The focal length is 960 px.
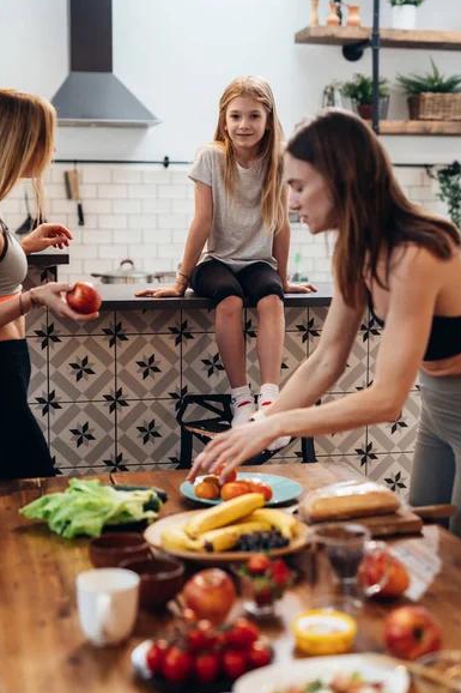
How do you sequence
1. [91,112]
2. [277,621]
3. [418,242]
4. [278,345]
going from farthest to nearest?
1. [91,112]
2. [278,345]
3. [418,242]
4. [277,621]

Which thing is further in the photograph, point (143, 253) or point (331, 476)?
point (143, 253)

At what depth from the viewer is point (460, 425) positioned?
7.00 ft

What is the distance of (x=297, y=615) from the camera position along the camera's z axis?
4.84 feet

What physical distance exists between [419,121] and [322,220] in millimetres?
5193

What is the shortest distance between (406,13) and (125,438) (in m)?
4.49

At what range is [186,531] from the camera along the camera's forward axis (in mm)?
1804

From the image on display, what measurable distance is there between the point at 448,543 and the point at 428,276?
0.53 meters

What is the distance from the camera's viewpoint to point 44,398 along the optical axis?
145 inches

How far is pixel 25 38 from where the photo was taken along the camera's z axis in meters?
6.52

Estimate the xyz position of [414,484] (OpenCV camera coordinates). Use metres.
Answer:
(0.45, 0.34, 2.34)

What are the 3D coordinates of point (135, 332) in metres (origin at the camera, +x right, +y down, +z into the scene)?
(-0.37, -0.05, 3.72)

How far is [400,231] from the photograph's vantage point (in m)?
1.94

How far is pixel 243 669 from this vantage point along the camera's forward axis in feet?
4.20

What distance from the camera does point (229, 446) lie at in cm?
194

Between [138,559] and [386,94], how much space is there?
5.67 m

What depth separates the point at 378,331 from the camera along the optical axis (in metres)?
3.91

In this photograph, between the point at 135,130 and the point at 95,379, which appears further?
the point at 135,130

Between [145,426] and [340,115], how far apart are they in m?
2.05

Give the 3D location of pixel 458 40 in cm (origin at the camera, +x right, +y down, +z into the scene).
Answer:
(165, -222, 693)

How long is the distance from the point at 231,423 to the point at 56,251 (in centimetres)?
92

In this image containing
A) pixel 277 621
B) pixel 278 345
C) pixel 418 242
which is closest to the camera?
pixel 277 621

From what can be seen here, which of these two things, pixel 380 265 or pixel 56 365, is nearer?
pixel 380 265
